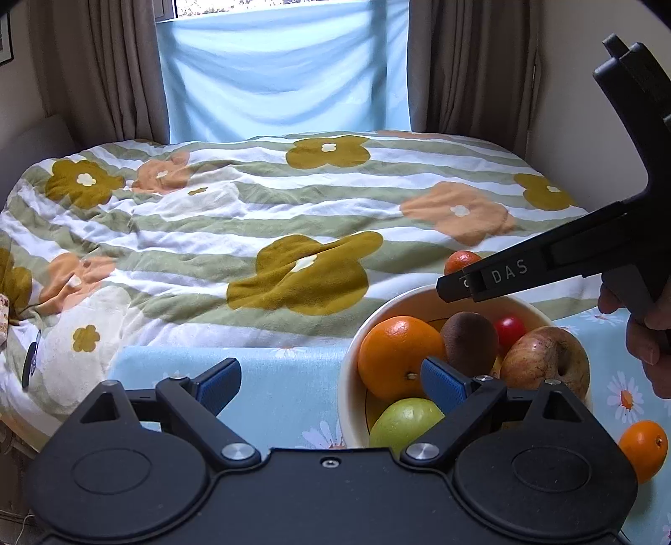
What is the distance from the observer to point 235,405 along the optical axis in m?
0.228

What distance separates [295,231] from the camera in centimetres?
68.8

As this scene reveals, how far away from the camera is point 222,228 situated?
0.714m

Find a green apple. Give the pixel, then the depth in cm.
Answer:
(404,421), 16.0 cm

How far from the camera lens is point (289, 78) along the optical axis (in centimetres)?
114.1

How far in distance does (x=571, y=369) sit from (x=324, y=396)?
0.187 metres

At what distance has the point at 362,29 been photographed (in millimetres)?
985

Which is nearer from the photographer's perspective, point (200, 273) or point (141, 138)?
point (200, 273)

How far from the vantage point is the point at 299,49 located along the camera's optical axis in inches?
41.26

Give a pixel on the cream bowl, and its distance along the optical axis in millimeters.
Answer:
(350, 377), 207 millimeters

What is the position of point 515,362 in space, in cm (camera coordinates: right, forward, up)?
(12.5, 18.1, -4.8)

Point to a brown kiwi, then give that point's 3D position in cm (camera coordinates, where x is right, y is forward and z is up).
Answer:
[469, 342], at (10.2, 21.1, -3.8)

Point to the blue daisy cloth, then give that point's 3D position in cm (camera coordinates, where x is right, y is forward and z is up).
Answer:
[273,390], at (-4.5, 23.8, -7.9)

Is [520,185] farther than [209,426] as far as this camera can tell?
Yes

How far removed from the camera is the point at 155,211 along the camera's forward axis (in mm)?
788

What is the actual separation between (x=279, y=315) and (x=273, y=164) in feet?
1.910

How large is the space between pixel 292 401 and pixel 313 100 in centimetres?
136.9

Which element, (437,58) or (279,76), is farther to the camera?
(279,76)

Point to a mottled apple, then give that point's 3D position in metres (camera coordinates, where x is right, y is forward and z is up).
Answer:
[541, 356], at (0.138, 0.167, -0.043)

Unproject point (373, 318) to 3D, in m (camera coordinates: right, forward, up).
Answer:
(0.033, 0.238, -0.021)

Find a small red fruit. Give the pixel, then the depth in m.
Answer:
(509,329), 0.232 m

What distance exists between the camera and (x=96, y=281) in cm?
61.2

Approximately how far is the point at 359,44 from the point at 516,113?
753 millimetres
